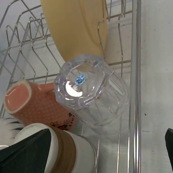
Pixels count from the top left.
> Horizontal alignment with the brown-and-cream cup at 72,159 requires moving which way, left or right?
Left.
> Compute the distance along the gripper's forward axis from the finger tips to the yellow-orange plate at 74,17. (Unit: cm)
~12.9 cm.
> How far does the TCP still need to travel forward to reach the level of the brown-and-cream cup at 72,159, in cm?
~1.0 cm.
